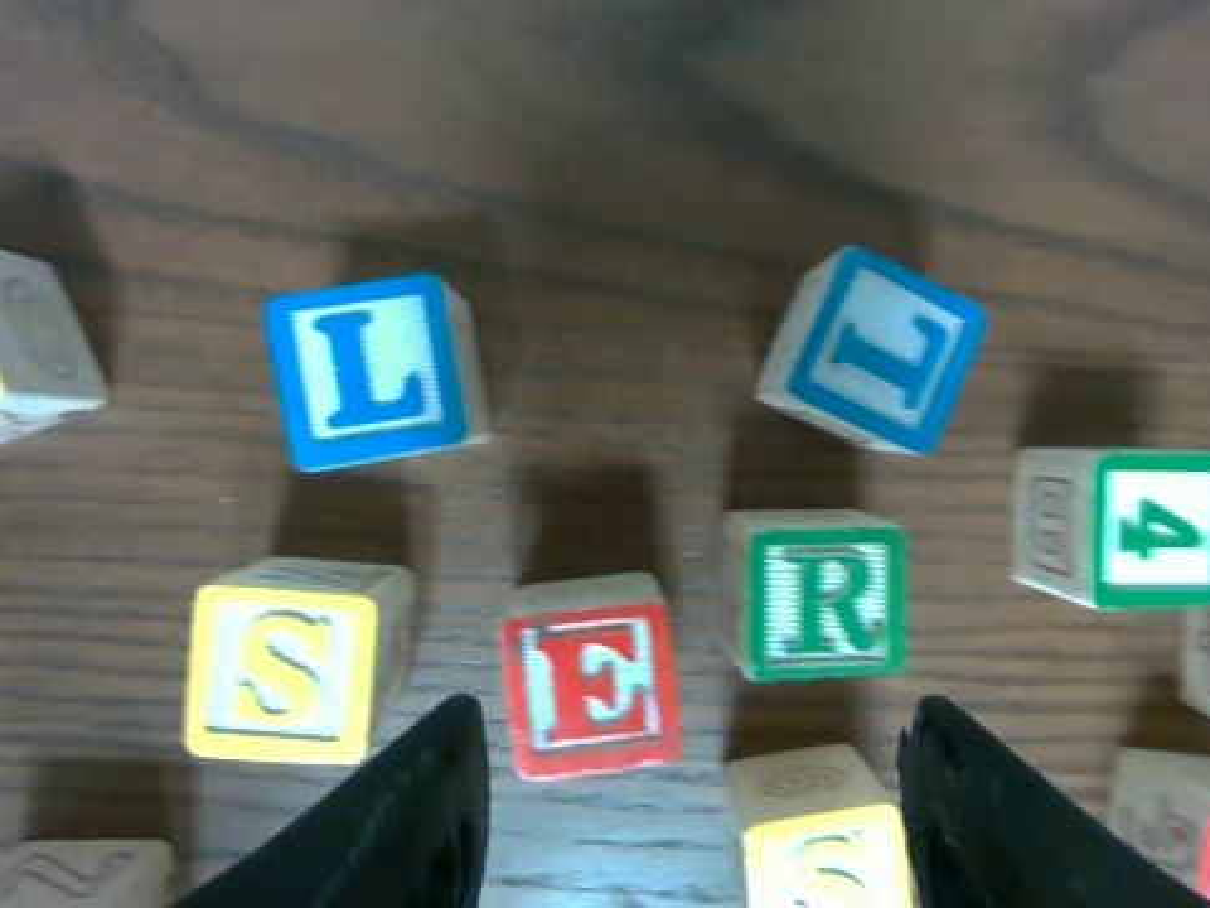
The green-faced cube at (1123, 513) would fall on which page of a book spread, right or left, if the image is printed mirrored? Left
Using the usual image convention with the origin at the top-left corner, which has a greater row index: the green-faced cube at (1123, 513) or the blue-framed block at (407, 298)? The green-faced cube
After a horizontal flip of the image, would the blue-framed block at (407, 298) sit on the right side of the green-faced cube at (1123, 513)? Yes
